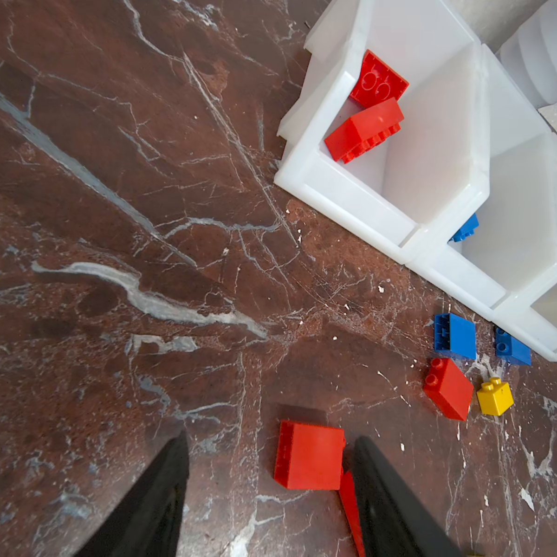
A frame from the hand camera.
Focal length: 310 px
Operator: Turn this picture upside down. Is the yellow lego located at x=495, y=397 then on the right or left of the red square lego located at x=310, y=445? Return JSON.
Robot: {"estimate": "left"}
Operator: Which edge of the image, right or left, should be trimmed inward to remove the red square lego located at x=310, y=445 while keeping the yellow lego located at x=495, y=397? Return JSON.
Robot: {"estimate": "left"}
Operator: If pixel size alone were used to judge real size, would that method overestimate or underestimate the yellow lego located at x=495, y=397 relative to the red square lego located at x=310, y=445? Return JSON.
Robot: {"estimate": "underestimate"}
